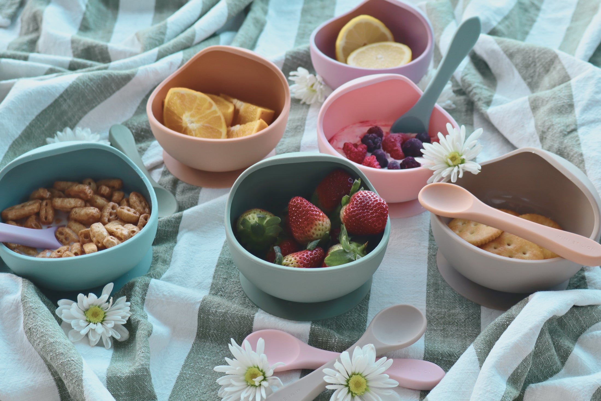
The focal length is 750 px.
- Distance of the round cracker near (x=514, y=248) from the lens, in inches? Tell me briefly.
- Around 19.7 inches.
- Work out how far the surface at (x=353, y=94) is from the camera's viewpoint. Give it in inches. Tell me briefly.
- Its depth is about 24.4 inches.
- From this vantage point, how far off is the surface at (x=218, y=237), in inches? Tell me briefly.
- It's about 22.8 inches away.
- the camera and the sage green spoon near (x=131, y=152) less than 50 inches apart?
- yes
- Range to the surface at (x=470, y=311), in inches? Tell me briefly.
- Approximately 20.5 inches.
- what is distance of the surface at (x=344, y=276) to the camera
Give it in inches. Tell me briefly.
- I'd say 18.3 inches.
- Distance of the sage green spoon near (x=131, y=152) relative to the round cracker near (x=514, y=248), in inches? Tell me briefly.
- About 12.4 inches.
